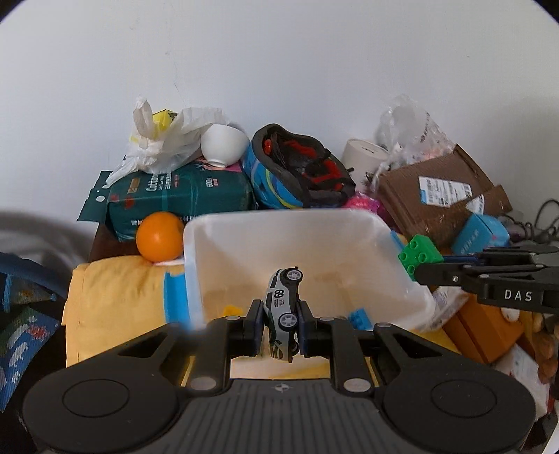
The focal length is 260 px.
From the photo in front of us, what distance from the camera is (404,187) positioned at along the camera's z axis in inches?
18.80

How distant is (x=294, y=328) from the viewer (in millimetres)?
121

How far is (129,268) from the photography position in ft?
1.17

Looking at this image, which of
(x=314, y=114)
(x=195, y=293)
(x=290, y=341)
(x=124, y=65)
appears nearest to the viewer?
(x=290, y=341)

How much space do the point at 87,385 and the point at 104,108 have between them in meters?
0.58

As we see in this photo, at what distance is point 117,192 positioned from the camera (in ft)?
1.28

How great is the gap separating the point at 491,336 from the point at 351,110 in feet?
1.88

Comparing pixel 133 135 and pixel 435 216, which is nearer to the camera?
pixel 133 135

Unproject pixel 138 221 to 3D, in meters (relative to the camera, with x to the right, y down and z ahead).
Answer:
(-0.246, -0.048, 0.412)

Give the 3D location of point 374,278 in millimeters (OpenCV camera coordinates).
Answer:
(141, 43, 365)

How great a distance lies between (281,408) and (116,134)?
60.9 cm

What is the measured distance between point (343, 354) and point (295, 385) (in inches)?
0.86

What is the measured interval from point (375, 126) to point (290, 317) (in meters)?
0.64

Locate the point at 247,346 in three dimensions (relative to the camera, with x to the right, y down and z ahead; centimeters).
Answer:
(-1.3, 3.9, 10.0)

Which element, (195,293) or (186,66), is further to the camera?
(186,66)

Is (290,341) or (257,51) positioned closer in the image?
(290,341)

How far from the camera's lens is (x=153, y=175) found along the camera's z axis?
0.44 m

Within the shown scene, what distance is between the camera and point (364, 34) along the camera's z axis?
41.3 centimetres

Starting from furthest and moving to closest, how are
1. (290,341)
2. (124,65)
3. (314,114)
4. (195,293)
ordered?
(314,114) > (124,65) > (195,293) > (290,341)

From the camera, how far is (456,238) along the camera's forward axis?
1.351ft

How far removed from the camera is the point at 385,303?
33.9cm

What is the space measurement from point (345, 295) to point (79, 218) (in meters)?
0.50

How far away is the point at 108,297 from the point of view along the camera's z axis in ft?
1.01
